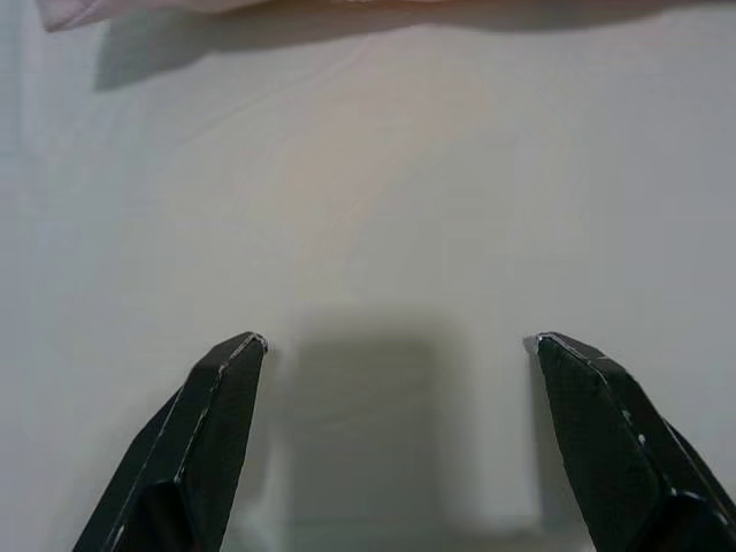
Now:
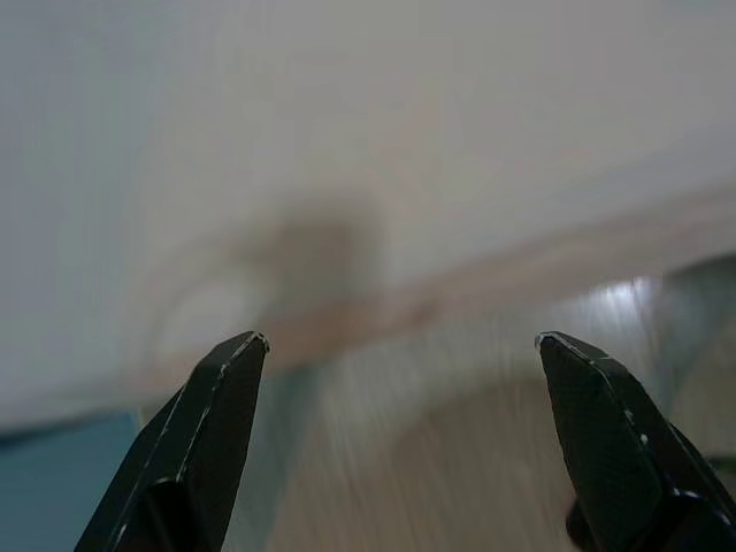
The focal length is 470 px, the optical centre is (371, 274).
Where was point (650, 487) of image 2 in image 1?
on the gripper
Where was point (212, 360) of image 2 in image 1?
on the gripper
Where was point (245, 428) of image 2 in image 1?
on the gripper
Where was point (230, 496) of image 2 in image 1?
on the gripper
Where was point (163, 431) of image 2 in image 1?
on the gripper
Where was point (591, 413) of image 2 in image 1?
on the gripper
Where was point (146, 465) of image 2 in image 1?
on the gripper
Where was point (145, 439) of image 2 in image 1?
on the gripper
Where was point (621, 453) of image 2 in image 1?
on the gripper
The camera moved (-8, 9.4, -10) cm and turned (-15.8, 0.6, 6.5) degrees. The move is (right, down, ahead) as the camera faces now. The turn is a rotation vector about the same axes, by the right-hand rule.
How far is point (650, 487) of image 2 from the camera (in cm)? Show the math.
Match in image 1: it moves with the camera, so can't triangulate
Depth ≈ 6.8 cm
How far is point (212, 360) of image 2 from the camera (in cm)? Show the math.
Match in image 1: it moves with the camera, so can't triangulate
Depth ≈ 9.2 cm
